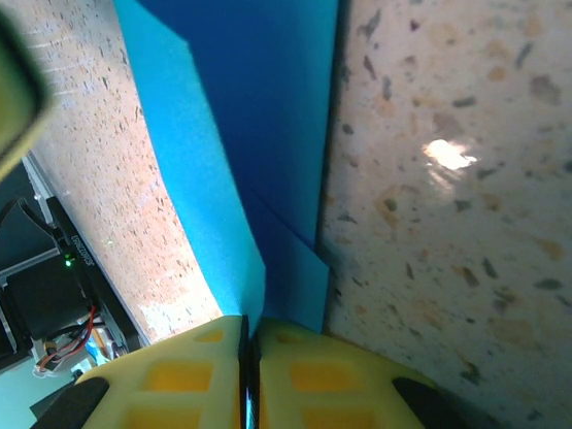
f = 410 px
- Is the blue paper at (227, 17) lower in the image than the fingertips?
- no
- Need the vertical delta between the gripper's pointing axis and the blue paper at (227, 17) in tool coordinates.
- up: 2.7 in
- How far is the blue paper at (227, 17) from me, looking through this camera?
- approx. 2.6 in
